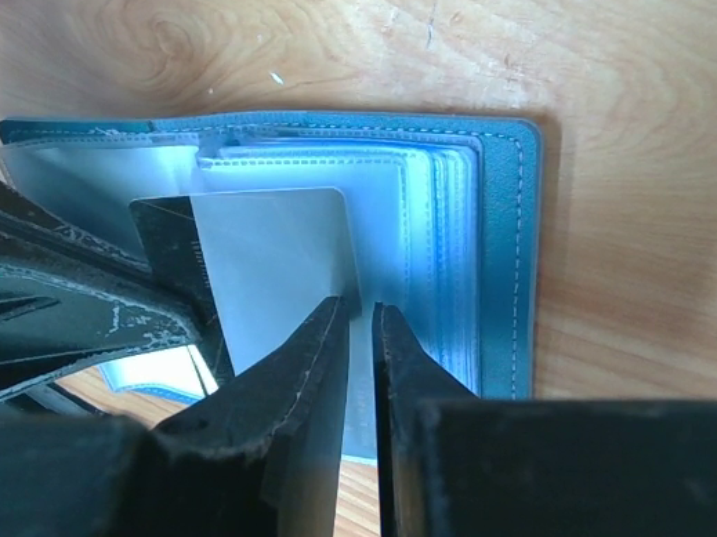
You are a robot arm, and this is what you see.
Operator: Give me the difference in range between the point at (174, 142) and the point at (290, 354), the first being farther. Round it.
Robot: 5 centimeters
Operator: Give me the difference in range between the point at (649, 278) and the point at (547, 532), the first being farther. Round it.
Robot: 9 centimeters
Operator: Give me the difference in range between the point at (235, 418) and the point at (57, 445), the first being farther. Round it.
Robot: 4 centimeters
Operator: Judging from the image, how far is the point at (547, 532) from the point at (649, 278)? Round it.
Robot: 10 centimeters
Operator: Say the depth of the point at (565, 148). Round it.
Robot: 12 centimeters
